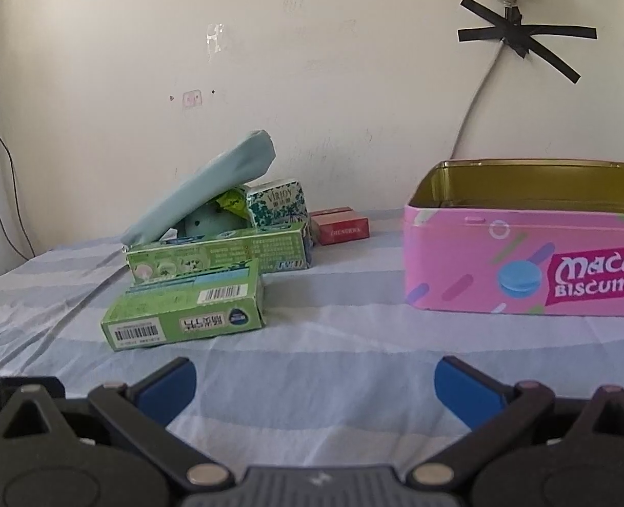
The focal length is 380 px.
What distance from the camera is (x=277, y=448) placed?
0.155 meters

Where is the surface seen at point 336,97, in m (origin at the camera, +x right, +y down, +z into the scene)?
(0.030, -0.199, 0.456)

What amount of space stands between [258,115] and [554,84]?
41.4cm

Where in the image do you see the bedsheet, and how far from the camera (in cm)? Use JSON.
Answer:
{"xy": [337, 345], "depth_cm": 22.7}

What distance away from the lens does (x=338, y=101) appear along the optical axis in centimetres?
45.8

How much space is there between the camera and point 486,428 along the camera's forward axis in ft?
0.210

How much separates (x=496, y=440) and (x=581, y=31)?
0.599 meters

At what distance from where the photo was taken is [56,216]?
55.0cm

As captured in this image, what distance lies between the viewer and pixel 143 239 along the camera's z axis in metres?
0.372

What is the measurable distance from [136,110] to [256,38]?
196 mm

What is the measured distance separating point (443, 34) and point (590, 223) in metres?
0.353

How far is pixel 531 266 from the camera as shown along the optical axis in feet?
0.675

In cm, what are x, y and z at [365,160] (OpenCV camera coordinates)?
(6.8, -12.0, 48.1)

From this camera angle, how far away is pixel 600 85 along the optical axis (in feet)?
1.325

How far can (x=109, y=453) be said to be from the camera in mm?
55

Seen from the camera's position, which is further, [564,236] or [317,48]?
[317,48]

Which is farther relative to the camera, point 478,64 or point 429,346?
point 478,64

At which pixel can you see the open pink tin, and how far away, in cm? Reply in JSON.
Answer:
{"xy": [562, 258], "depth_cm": 19.6}

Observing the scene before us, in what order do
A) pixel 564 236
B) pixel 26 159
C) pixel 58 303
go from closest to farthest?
pixel 564 236 → pixel 58 303 → pixel 26 159
